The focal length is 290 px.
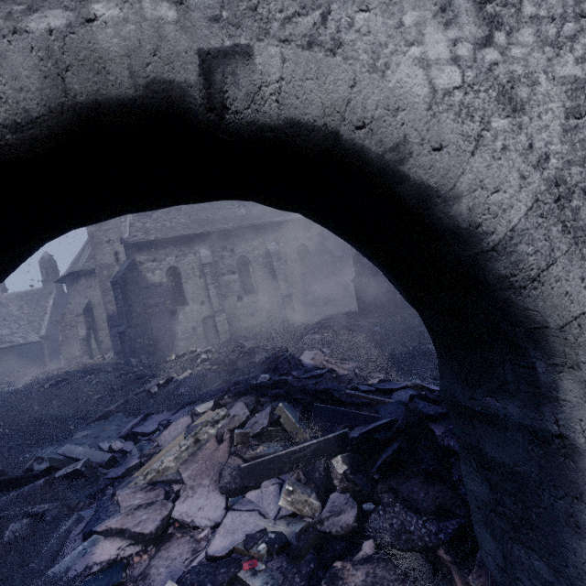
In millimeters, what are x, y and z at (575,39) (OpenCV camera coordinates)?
(1110, -995, 1151)

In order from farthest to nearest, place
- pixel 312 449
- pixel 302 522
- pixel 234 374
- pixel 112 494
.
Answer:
pixel 234 374 → pixel 112 494 → pixel 312 449 → pixel 302 522

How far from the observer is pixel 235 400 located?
5098mm

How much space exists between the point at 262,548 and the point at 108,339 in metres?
24.5

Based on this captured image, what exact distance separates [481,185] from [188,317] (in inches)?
738

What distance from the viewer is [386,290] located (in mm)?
12812

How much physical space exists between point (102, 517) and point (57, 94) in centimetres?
450

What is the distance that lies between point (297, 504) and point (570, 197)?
3.30 metres

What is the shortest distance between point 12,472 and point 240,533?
5.08m

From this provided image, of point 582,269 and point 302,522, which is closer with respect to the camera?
point 582,269

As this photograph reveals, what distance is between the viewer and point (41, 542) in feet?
10.1

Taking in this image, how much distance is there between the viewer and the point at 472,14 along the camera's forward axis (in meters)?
1.08

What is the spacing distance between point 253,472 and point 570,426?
3272mm

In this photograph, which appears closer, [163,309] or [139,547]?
[139,547]

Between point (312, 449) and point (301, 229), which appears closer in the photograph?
point (312, 449)

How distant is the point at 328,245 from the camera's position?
827 inches

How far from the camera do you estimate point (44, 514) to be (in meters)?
3.57

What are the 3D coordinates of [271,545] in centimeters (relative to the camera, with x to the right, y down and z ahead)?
(-20, 231, 268)

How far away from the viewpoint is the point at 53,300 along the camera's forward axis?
109 ft

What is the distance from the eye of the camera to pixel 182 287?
60.9ft

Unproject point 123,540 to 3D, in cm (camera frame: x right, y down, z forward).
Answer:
(-180, 262, 310)

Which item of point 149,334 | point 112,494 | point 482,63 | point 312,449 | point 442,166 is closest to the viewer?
point 442,166

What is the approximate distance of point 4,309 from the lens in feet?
103
